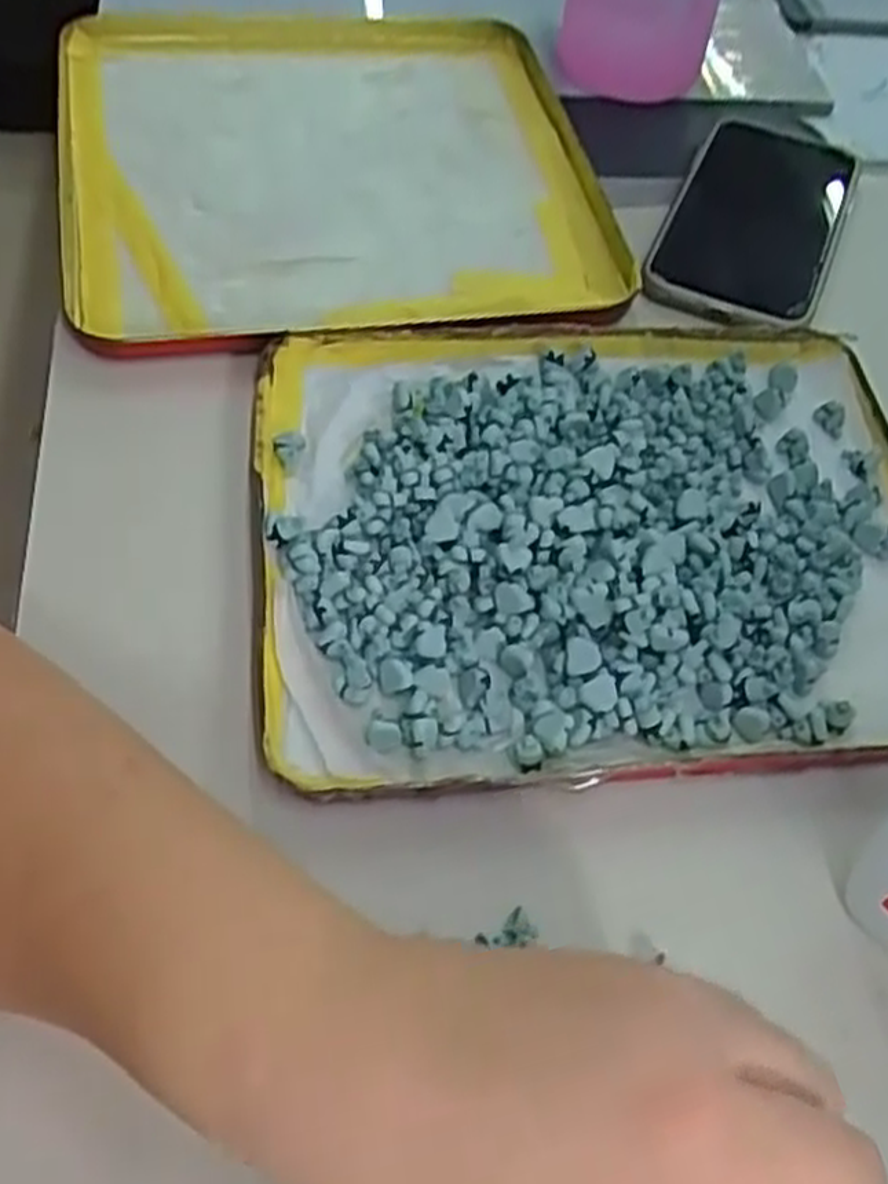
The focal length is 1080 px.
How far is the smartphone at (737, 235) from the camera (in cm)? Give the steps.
Edges: (780, 130), (719, 319)
Physical size parallel to the image plane ≈ 9.5 cm
Size in pixels = √((780 − 719)² + (319 − 130)²) = 199 px
Depth = focal length × physical size ÷ size in pixels = 1080 × 9.5 ÷ 199 = 51.6 cm
